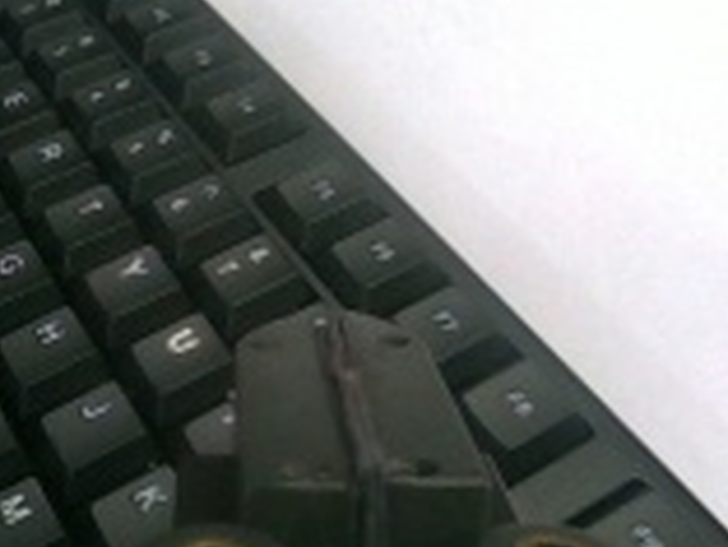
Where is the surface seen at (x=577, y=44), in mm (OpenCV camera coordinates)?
(52, -56, 263)

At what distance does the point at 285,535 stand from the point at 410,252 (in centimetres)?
11.0

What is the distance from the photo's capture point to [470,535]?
7.7 cm

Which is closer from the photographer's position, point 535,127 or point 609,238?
point 609,238

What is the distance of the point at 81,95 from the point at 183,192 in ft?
0.12

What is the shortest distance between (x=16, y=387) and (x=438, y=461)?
10.6cm

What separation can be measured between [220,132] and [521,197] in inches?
2.66

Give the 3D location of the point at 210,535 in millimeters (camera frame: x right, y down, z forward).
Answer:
(-11, 19, 72)

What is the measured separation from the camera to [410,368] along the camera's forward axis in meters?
0.10

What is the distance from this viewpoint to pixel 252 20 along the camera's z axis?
26.3 centimetres

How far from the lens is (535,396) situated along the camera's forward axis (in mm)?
165

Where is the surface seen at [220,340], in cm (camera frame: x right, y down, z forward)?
(-2.5, 1.2, 17.5)

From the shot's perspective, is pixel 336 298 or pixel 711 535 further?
pixel 336 298

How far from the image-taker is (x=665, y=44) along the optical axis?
0.868ft

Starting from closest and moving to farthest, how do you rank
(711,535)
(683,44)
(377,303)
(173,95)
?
(711,535), (377,303), (173,95), (683,44)

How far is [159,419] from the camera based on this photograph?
0.528 ft

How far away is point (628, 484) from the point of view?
0.518 feet

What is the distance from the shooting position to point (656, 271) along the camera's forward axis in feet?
0.70

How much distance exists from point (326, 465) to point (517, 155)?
165 mm

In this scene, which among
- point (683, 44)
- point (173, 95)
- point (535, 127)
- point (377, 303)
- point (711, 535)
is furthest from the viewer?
point (683, 44)

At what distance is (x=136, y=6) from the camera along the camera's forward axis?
0.23m

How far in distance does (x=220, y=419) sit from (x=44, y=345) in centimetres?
3.5

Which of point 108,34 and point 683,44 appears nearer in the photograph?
point 108,34
